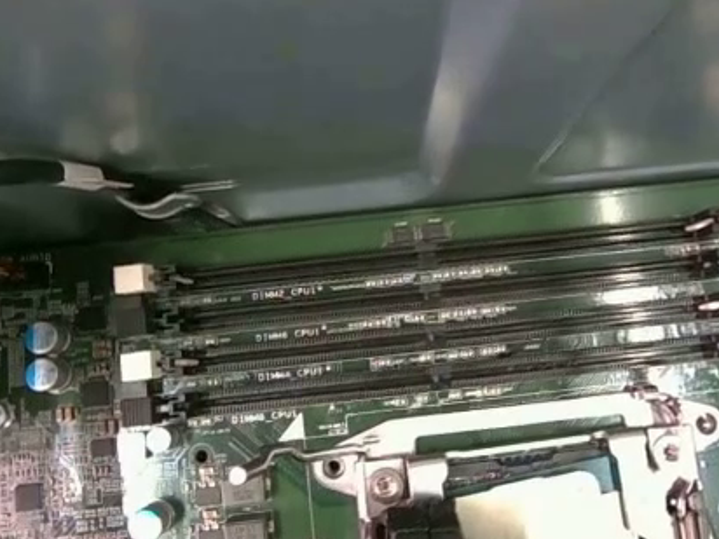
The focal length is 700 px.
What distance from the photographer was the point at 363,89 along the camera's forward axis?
11.2 cm

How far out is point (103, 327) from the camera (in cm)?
17.7

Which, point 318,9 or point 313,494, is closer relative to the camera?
point 318,9

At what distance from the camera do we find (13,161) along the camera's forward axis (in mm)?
127

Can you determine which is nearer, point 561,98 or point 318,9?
point 318,9

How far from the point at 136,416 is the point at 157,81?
0.084 m

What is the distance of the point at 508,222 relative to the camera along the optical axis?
0.178 m

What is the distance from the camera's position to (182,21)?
3.45 inches

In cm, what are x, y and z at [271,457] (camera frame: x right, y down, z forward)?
(-2.2, 4.6, 17.2)

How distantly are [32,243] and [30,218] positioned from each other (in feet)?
0.069

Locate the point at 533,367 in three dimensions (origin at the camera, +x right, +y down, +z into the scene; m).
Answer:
(0.044, 0.024, 0.173)

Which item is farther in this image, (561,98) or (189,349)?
(189,349)

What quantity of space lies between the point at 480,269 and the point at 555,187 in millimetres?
29

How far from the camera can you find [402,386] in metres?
0.173

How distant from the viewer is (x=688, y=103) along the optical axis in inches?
5.03

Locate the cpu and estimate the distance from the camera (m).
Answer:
(550, 531), 0.161 m

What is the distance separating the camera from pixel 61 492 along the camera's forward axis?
6.76 inches

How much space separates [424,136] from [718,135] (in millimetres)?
68
